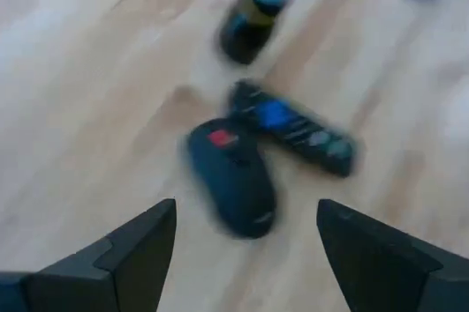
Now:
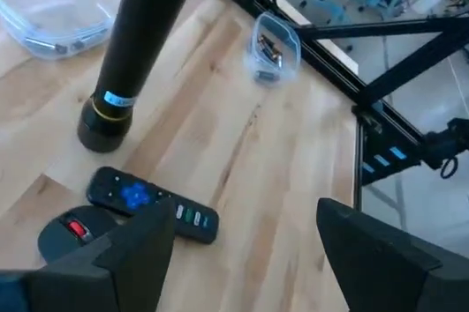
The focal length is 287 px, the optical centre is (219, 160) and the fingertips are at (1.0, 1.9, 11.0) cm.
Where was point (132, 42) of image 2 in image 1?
out of view
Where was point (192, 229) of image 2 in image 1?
[326, 160]
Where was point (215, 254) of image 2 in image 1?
[350, 186]
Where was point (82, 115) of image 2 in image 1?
[225, 20]
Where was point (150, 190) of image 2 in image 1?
[288, 111]
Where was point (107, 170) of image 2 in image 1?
[247, 85]
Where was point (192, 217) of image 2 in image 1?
[329, 146]
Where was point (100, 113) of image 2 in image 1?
[247, 16]
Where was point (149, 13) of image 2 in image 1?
out of view
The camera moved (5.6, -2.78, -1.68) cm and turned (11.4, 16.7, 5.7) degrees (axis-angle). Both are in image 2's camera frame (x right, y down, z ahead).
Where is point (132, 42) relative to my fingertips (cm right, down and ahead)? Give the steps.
Match in image 1: out of view, so can't triangulate
Depth by eye ≈ 19.3 cm
Right of the camera = (x - centre x) * depth / focal length = (132 - 219) * 19.3 / 287 = -5.9 cm
Down from the camera = (y - centre y) * depth / focal length = (42 - 160) * 19.3 / 287 = -7.9 cm
From the fingertips = (right, down, depth) - fingertips = (-5.9, -7.9, 19.3) - (1.0, 1.9, 11.0) = (-6.9, -9.8, 8.3) cm
Would the fingertips close on that exact spot? no
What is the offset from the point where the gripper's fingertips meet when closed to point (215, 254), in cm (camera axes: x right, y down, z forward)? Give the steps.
Match in image 1: (350, 186)
Lens distortion: small
With the camera's turn undone = (350, 186) rotated by (-11.4, -16.7, -5.7) degrees = (266, 232)
Disparity in x = 266 - 215 = 51 px
Pixels from centre = 266 - 219 = 47 px
Depth = (focal length * move right - pixels from centre * move ahead) / disparity = (287 * 5.6 - 47 * (-1.68)) / 51 = (1607.2 - (-78.96)) / 51 = 1686.16 / 51 = 33.1 cm
Right of the camera = (x - centre x) * depth / focal length = (215 - 219) * 33.1 / 287 = -0.5 cm
Down from the camera = (y - centre y) * depth / focal length = (254 - 160) * 33.1 / 287 = 10.8 cm
From the fingertips = (right, down, depth) - fingertips = (-0.5, 10.8, 33.1) - (1.0, 1.9, 11.0) = (-1.5, 8.9, 22.1) cm
Would the fingertips close on that exact spot? no
